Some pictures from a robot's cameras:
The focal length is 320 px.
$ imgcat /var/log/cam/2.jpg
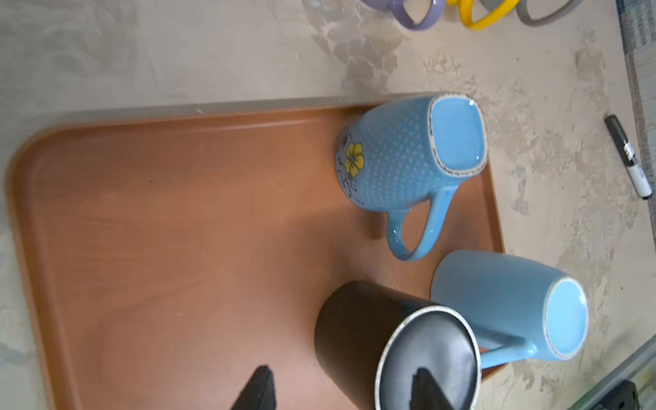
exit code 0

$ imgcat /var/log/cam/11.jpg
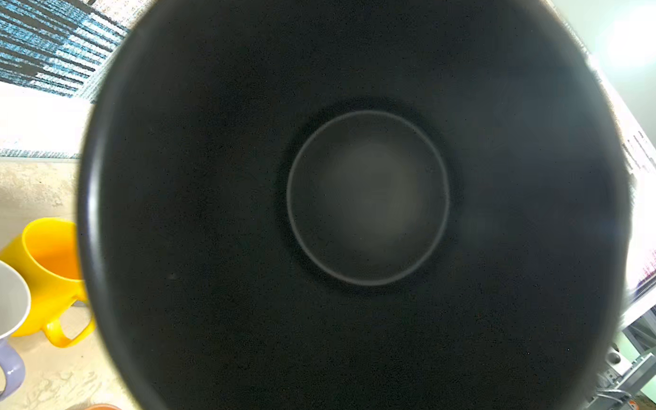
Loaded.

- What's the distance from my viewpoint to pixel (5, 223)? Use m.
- about 0.443 m
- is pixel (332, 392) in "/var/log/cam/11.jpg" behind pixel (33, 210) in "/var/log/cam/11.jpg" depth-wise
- no
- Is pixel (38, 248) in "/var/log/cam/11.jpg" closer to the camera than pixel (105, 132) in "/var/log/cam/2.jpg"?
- no
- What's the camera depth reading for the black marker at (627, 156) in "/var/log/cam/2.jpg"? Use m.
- about 0.446 m
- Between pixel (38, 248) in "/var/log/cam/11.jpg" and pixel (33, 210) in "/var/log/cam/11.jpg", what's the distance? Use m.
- about 0.139 m
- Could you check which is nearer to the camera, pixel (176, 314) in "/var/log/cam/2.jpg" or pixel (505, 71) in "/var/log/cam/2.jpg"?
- pixel (176, 314) in "/var/log/cam/2.jpg"
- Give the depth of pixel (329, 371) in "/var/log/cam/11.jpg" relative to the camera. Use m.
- about 0.073 m
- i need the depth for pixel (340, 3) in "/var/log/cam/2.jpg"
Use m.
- about 0.291 m
